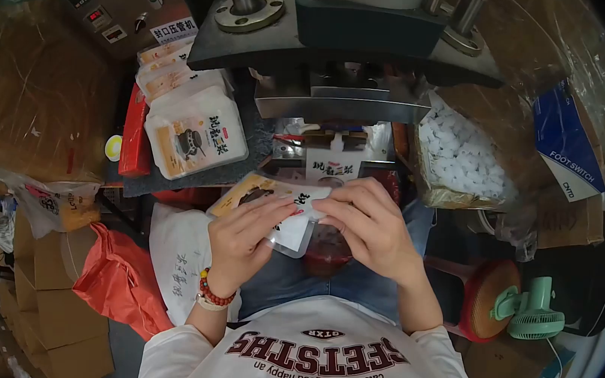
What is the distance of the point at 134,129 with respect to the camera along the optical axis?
370 mm

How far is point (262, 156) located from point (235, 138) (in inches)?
2.30

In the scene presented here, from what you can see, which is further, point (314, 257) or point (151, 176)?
point (314, 257)

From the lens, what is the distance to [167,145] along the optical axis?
0.377 meters

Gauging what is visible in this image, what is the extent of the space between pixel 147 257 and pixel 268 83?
0.562 m

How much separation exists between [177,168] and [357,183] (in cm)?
33.5

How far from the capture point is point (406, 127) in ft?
1.315

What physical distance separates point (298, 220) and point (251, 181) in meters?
0.131

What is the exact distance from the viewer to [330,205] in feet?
0.720

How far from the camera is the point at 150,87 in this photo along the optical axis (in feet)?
1.155

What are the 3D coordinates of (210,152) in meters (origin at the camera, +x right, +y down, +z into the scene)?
(-0.167, -0.068, 0.394)

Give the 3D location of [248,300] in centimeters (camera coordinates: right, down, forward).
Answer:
(-11.4, 23.7, 44.5)

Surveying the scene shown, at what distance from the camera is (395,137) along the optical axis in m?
0.401

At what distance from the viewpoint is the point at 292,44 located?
130 mm

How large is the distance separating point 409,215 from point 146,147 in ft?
2.048

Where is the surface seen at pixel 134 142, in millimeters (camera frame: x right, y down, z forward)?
(-332, -96, 364)

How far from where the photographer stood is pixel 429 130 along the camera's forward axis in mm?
368

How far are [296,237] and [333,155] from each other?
0.573ft

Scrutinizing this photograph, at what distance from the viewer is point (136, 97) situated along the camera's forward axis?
383 millimetres
